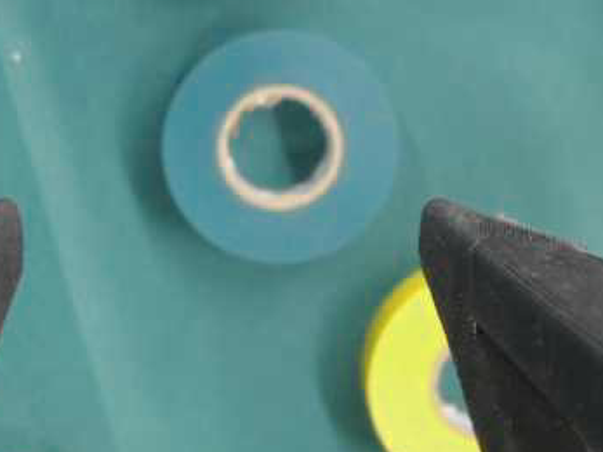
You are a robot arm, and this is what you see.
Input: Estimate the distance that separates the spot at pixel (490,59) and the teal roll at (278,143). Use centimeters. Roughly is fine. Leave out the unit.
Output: 7
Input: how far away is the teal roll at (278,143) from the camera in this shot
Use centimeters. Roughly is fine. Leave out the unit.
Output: 35
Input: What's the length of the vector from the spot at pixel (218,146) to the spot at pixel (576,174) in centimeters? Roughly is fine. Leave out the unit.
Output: 12
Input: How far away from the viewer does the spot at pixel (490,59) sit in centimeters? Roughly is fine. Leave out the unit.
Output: 36
